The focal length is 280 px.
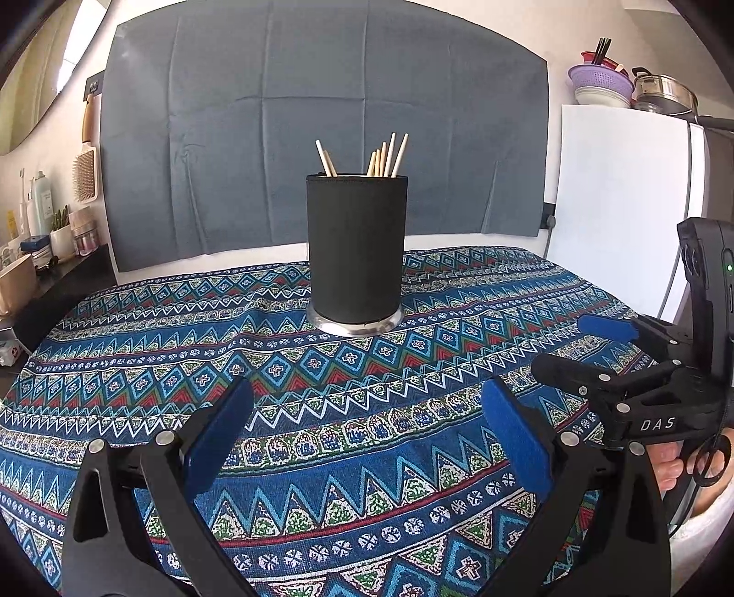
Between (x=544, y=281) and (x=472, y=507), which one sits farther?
(x=544, y=281)

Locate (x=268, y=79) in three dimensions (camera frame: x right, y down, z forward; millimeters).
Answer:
(-190, -428, 403)

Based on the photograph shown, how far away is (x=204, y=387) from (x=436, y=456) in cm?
20.3

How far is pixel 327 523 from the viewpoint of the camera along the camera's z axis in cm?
12.7

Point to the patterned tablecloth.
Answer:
[321, 391]

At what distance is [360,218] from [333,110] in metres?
0.377

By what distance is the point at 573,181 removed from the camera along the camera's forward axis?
658mm

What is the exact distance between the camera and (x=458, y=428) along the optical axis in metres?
0.196

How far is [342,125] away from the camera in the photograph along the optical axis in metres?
0.493

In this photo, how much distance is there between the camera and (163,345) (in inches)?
10.42

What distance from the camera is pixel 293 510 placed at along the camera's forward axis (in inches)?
5.20

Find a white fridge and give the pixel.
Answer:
(624, 206)

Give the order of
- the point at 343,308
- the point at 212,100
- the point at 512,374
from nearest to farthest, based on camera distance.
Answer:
the point at 512,374 → the point at 343,308 → the point at 212,100

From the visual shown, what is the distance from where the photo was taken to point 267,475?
0.154 m

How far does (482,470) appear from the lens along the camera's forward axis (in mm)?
159

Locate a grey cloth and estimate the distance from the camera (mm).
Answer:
[321, 114], 470 mm

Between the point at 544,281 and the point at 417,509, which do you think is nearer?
the point at 417,509

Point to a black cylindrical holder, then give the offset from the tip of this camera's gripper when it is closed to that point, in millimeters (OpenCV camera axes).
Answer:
(356, 248), offset (-9, -84, 139)

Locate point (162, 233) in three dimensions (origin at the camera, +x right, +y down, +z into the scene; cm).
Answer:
(-43.0, -13.8, 47.2)

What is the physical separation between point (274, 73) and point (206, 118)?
0.160 meters

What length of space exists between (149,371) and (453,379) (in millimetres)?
305
